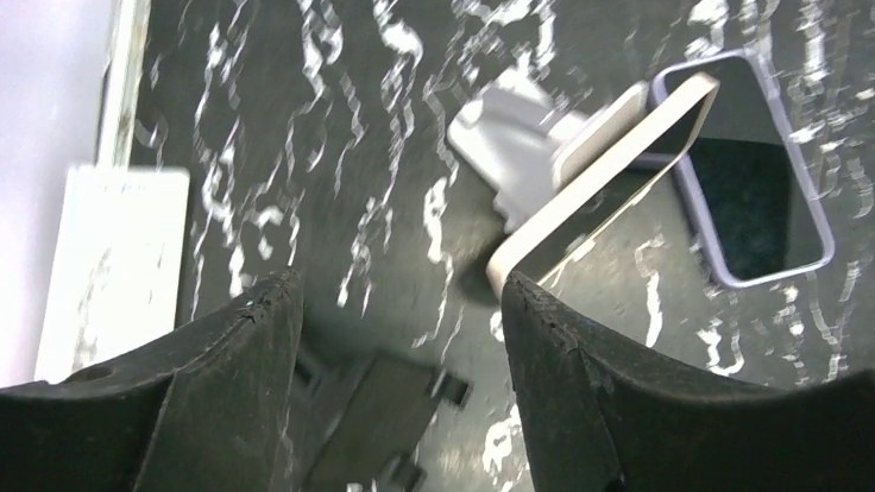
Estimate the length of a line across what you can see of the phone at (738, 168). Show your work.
True span ≈ 15.1 cm
Opposite edges: (698, 60), (780, 278)
Apparent span = √((780 − 698)² + (278 − 60)²) = 233 px
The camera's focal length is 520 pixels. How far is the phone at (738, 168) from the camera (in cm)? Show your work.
Distance = focal length × true span ÷ apparent span = 520 × 15.1 ÷ 233 = 33.7 cm
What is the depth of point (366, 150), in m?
0.343
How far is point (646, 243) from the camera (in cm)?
33.5
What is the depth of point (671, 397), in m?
0.057
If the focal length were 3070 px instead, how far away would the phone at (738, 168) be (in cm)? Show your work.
Distance = focal length × true span ÷ apparent span = 3070 × 15.1 ÷ 233 = 199.0 cm
